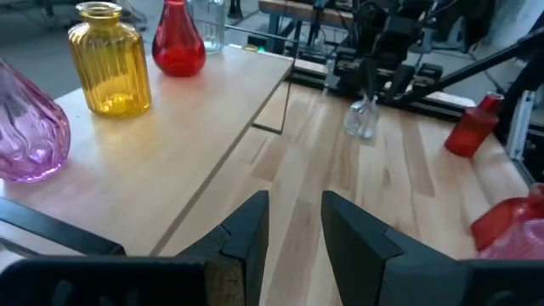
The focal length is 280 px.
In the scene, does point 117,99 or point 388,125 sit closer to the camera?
point 117,99

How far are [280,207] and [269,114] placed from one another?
0.861 feet

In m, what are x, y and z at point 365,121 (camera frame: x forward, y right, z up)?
(0.563, 0.188, 0.068)

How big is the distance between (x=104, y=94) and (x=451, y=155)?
611 millimetres

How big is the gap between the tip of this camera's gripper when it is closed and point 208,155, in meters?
0.155

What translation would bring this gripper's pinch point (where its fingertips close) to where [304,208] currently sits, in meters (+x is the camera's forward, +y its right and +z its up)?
(0.295, 0.035, -0.060)

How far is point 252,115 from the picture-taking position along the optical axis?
312mm

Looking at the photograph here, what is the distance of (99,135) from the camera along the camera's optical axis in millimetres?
248

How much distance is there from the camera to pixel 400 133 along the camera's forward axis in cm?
60.9

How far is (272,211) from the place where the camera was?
39.4 centimetres

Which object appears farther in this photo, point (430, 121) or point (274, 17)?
point (274, 17)

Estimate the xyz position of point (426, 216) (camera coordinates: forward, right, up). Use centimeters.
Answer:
(42.2, 23.5, -9.5)

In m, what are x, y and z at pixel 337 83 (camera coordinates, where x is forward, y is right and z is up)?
(0.709, 0.162, 0.184)

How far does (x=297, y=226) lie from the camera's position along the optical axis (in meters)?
0.378

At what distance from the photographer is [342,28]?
165.1 centimetres

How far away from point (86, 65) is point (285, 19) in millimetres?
1757

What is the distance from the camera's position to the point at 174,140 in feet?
0.846

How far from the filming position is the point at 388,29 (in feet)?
1.511

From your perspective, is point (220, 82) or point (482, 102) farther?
point (482, 102)

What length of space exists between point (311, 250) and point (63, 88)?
233.8 cm

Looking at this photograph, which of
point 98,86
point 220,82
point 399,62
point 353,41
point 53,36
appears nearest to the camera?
point 98,86

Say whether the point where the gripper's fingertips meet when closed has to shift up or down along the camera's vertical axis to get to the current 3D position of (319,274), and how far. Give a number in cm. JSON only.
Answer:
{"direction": "down", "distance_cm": 12.3}

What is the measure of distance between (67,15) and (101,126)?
4048 millimetres

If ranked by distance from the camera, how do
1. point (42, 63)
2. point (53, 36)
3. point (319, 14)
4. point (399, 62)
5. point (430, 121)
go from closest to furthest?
point (399, 62) < point (430, 121) < point (319, 14) < point (42, 63) < point (53, 36)

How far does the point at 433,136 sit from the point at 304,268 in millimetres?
465

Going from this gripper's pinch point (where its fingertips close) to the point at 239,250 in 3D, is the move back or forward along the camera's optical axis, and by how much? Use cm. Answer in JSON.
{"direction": "back", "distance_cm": 4.8}

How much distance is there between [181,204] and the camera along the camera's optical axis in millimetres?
202
